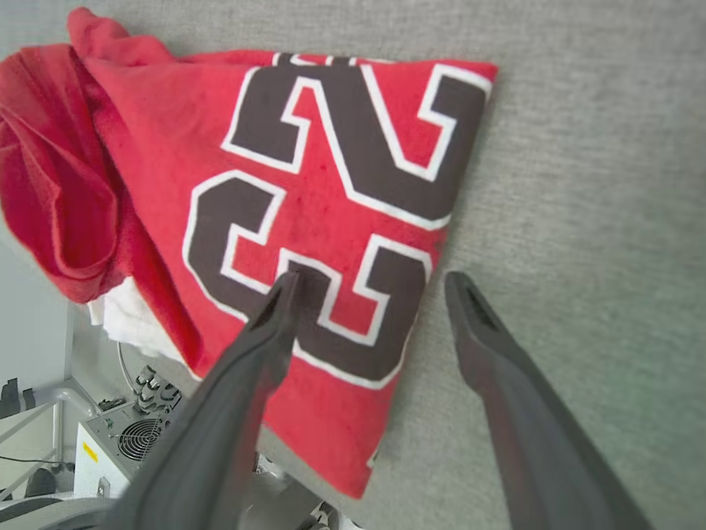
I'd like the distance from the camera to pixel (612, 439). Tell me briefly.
Around 9.4 cm.
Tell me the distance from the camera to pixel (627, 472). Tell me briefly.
Maybe 9.4 cm.
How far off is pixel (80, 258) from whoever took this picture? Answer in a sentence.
I'd estimate 14.5 cm.
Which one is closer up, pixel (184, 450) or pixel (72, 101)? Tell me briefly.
Looks like pixel (184, 450).
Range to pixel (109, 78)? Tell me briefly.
Maybe 14.1 cm.
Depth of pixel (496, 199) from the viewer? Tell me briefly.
10.0 cm from the camera.
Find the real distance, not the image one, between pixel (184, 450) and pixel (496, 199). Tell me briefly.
About 9.3 cm.
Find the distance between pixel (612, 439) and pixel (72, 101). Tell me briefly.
Just about 23.5 cm.
